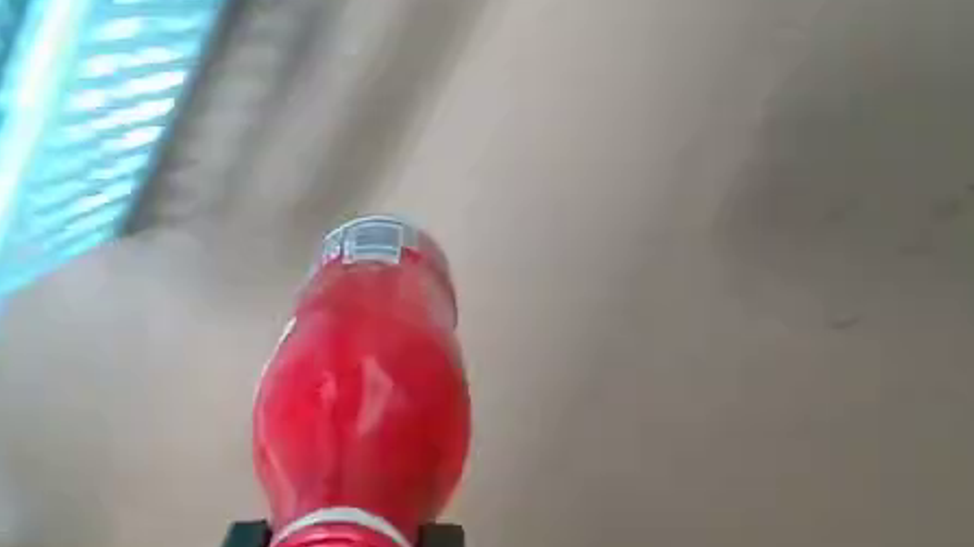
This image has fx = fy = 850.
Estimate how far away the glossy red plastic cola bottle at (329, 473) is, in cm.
17.5
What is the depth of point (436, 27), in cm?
45.6
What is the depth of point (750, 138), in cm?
42.2
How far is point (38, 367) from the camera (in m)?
0.61
